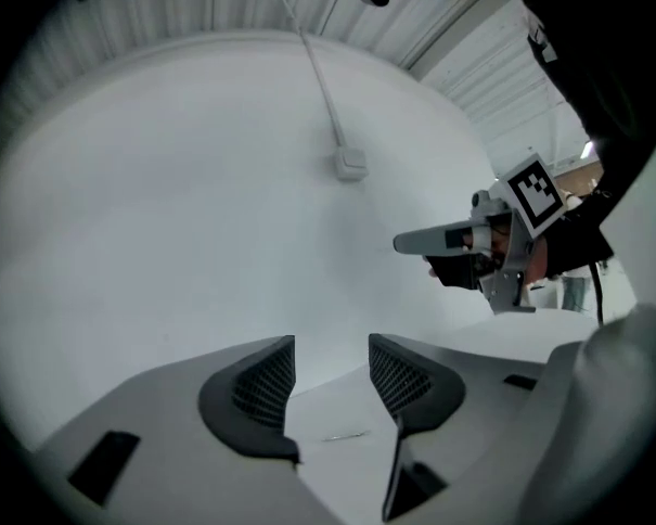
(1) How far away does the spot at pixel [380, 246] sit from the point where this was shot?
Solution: 45.7 cm
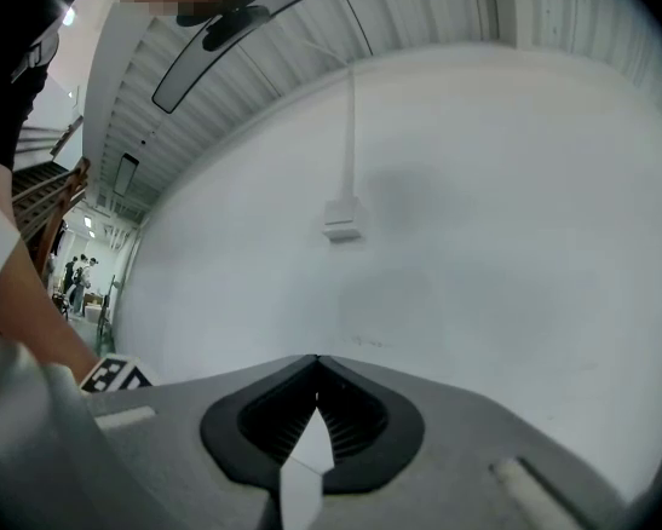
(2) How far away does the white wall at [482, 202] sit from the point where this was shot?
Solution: 30.6 cm
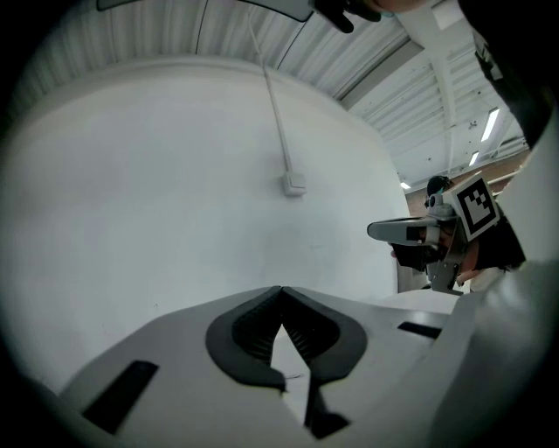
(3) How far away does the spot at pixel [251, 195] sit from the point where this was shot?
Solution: 45.8 cm
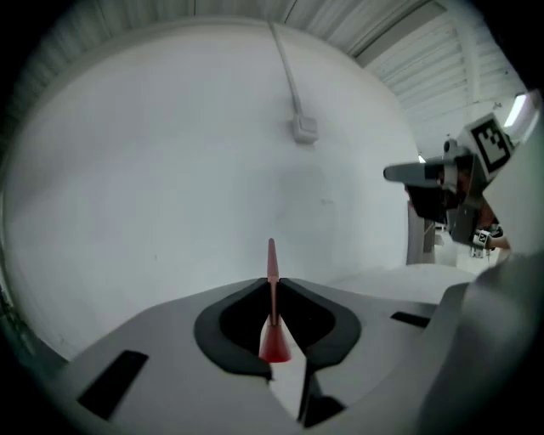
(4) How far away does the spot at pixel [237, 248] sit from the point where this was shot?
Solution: 36.3 cm
